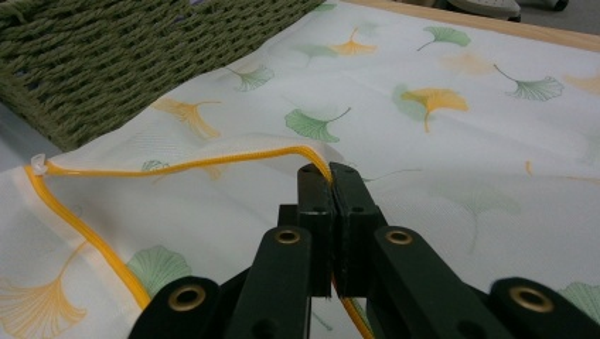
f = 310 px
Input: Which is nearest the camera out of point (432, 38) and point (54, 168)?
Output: Point (54, 168)
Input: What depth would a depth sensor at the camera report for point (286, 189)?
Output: Approx. 8.7 inches
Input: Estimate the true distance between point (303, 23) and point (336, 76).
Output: Approx. 5.1 inches
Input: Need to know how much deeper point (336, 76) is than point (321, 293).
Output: Approx. 8.9 inches
